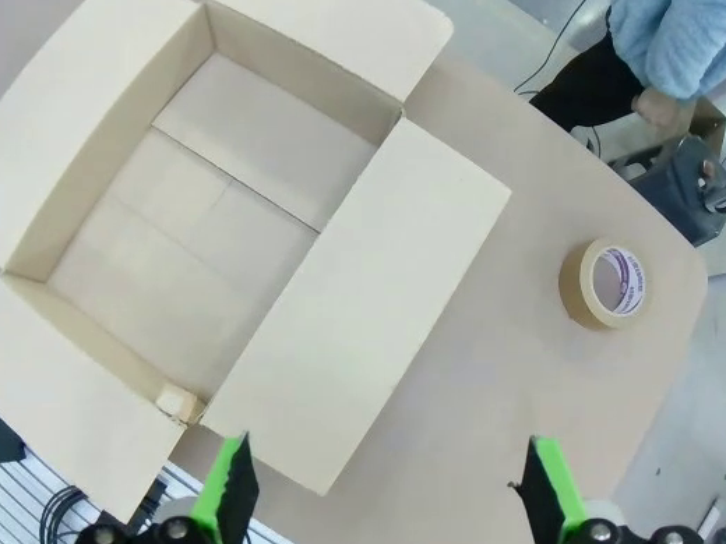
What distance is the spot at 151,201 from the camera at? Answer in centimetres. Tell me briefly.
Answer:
From the viewpoint of this photo, the spot at 151,201 is 52.0 cm away.
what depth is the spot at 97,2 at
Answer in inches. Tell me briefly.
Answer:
Looking through the camera, the spot at 97,2 is about 17.4 in away.
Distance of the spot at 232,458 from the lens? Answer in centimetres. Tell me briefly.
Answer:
From the viewpoint of this photo, the spot at 232,458 is 12.3 cm away.
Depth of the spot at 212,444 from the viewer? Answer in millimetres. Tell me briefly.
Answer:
The distance from the camera to the spot at 212,444 is 489 mm.
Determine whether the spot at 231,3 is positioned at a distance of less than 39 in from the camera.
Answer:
Yes.
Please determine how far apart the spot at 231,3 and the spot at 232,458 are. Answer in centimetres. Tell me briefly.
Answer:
From the spot at 231,3 to the spot at 232,458 it is 48.0 cm.
